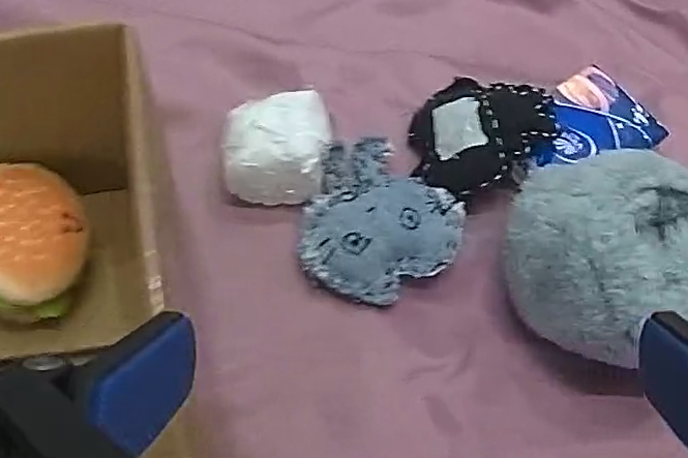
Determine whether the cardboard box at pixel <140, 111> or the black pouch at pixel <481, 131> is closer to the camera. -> The closer one is the cardboard box.
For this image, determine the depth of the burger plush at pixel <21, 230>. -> Maybe 24.3 centimetres.
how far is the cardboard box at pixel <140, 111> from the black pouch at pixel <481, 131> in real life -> My estimate is 15.0 centimetres.
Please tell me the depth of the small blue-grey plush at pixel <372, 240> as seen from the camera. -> Looks like 29.5 centimetres.
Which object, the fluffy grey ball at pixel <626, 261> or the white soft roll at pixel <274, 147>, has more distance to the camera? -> The white soft roll.
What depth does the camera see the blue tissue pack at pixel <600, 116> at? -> I'd estimate 34.6 centimetres.
